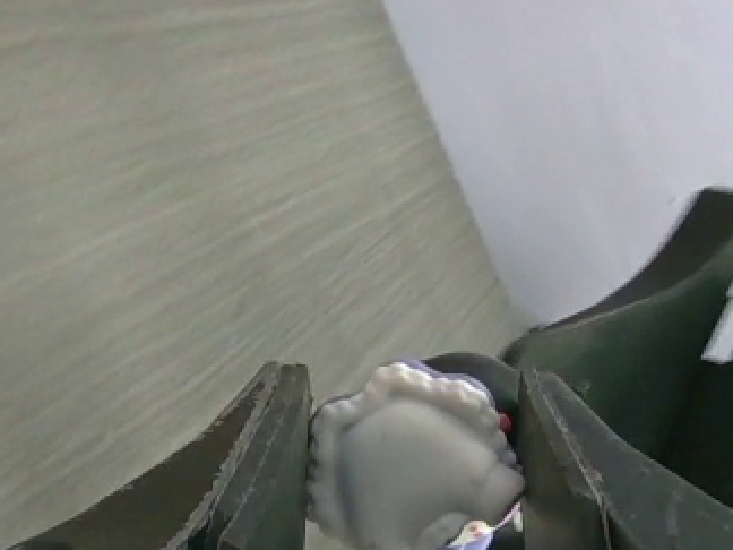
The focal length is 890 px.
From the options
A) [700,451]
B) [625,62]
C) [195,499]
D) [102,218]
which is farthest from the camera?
[625,62]

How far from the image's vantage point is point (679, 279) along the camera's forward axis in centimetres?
23.1

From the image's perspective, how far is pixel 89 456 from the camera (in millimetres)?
325

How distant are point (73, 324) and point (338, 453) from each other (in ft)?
0.747

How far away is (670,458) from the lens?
0.238 meters

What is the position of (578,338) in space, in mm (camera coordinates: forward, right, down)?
(203, 49, 15)

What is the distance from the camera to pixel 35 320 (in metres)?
0.324

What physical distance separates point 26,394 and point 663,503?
271 mm

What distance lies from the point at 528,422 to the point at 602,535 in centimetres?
4.9

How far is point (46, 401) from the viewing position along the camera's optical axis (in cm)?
31.8

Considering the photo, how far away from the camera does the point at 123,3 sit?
41.5 centimetres

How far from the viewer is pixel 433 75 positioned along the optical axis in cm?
68.2

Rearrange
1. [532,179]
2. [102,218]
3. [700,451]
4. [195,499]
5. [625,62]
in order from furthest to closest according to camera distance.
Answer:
[532,179] > [625,62] > [102,218] > [700,451] > [195,499]

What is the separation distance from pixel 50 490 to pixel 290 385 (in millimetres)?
209

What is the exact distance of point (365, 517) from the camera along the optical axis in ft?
0.436

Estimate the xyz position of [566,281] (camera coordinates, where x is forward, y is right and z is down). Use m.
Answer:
(0.704, 0.161, 0.005)

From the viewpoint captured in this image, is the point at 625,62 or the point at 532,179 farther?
the point at 532,179

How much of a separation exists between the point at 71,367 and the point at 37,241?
48 mm

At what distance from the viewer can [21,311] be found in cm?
32.1

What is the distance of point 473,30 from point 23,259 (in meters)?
0.428

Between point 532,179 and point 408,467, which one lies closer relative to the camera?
point 408,467

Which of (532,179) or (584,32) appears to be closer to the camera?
(584,32)

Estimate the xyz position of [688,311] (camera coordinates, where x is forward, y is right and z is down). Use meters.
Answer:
(0.232, 0.087, 0.010)
